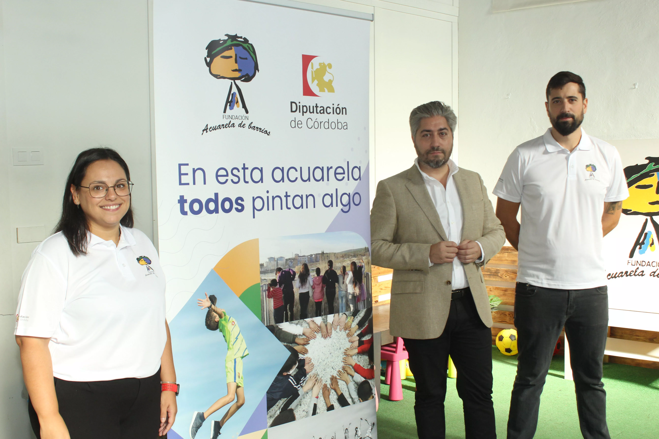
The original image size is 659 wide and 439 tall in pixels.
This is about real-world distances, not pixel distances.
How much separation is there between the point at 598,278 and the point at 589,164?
495mm

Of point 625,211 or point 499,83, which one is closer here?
point 625,211

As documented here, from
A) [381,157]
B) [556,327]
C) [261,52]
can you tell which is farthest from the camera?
[381,157]

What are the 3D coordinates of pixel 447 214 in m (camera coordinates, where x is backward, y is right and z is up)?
(-2.15, 0.49, 0.02)

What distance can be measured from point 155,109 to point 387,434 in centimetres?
220

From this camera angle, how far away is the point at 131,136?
211 cm

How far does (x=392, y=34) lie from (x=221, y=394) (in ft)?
11.8

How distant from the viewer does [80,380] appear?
1395mm

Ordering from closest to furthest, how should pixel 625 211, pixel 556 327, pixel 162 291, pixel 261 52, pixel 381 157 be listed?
pixel 162 291, pixel 261 52, pixel 556 327, pixel 625 211, pixel 381 157

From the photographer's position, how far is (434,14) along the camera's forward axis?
4.76 m

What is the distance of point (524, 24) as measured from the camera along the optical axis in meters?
4.49

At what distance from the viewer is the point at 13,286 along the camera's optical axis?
2012 mm

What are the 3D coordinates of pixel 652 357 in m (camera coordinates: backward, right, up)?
(-3.75, 2.33, -1.00)

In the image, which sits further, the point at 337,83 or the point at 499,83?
the point at 499,83

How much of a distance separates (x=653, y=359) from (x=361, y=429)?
270cm

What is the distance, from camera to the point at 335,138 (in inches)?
83.8

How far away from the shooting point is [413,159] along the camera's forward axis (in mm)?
4734

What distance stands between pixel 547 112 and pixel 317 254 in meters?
2.13

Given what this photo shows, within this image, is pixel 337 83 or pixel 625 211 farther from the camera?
pixel 625 211

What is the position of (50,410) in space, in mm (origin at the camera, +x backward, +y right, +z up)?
(-1326, -711, -487)

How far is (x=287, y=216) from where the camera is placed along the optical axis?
79.1 inches

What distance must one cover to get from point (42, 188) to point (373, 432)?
167 centimetres

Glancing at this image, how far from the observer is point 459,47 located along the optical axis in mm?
4930
